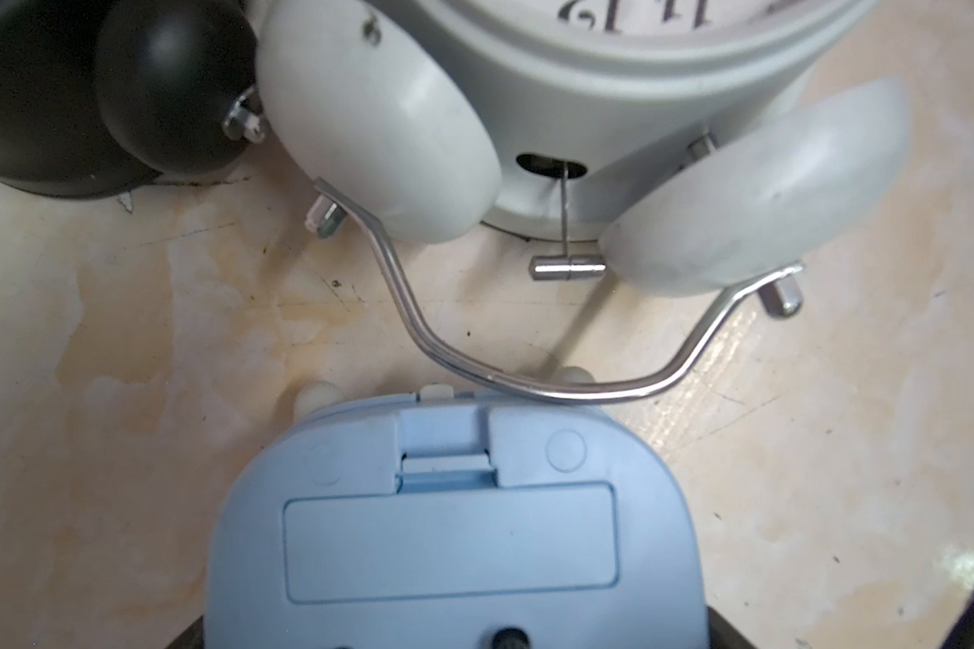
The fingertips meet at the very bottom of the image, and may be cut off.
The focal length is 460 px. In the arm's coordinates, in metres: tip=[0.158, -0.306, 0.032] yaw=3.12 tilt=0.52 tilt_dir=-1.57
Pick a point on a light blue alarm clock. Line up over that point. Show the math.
Light blue alarm clock: pixel (455, 590)
Where the gripper would land: (449, 639)
Error right in the image: about 0.002 m
Error up in the image: about 0.015 m
Image right, in the arm's axes = (cos(yaw), sin(yaw)) = (cos(3.12), sin(3.12)) = (-1.000, 0.022)
Image up, in the arm's axes = (-sin(yaw), cos(yaw)) = (-0.022, -1.000)
Move = error right * image right + error up * image up = 0.002 * (-1.000, 0.022) + 0.015 * (-0.022, -1.000) = (-0.002, -0.015) m
Goal = tip + move = (0.158, -0.306) + (-0.002, -0.015) = (0.156, -0.321) m
Length of the move = sqrt((-0.002)^2 + (-0.015)^2) = 0.015 m
Lined up already (within 0.02 m)? 0.015 < 0.02, so yes
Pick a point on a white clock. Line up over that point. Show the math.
White clock: pixel (606, 103)
Where the gripper would land: (449, 639)
Error right in the image: about 0.028 m
Error up in the image: about 0.094 m
Image right, in the arm's axes = (cos(yaw), sin(yaw)) = (cos(3.12), sin(3.12)) = (-1.000, 0.022)
Image up, in the arm's axes = (-sin(yaw), cos(yaw)) = (-0.022, -1.000)
Move = error right * image right + error up * image up = 0.028 * (-1.000, 0.022) + 0.094 * (-0.022, -1.000) = (-0.030, -0.093) m
Goal = tip + move = (0.158, -0.306) + (-0.030, -0.093) = (0.128, -0.399) m
Length of the move = sqrt((-0.030)^2 + (-0.093)^2) = 0.098 m
Lined up already (within 0.02 m)? 0.098 >= 0.02, so no
